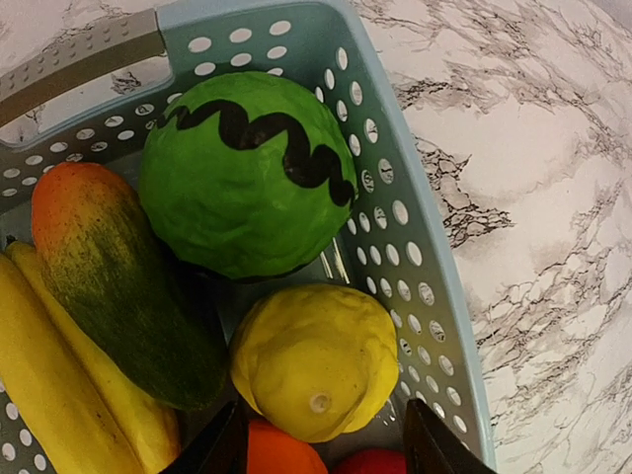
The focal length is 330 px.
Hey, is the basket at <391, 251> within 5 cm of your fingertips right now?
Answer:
no
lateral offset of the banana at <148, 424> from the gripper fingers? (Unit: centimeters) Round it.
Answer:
8 to the left
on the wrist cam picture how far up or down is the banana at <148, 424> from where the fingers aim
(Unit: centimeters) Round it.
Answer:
4 down
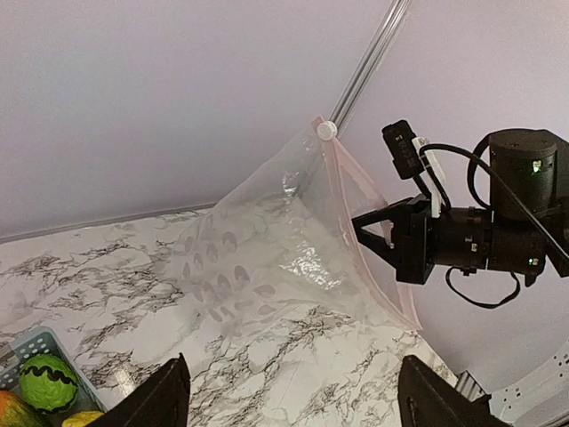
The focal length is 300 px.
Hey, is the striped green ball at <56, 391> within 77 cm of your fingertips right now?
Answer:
yes
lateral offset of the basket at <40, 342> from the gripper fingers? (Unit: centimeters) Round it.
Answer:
32 to the left
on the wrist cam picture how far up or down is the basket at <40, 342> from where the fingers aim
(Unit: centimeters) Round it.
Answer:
17 down
